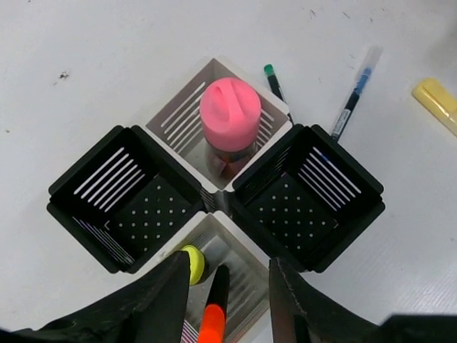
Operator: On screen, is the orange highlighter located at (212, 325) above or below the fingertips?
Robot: Below
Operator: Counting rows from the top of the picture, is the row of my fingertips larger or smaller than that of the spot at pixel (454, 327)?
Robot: Smaller
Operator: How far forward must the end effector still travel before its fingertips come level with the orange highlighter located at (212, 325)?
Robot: 2.2 cm
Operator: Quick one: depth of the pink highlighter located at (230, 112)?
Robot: 23.0 cm
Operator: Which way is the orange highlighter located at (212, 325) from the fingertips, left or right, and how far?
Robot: Left: 1.4 cm
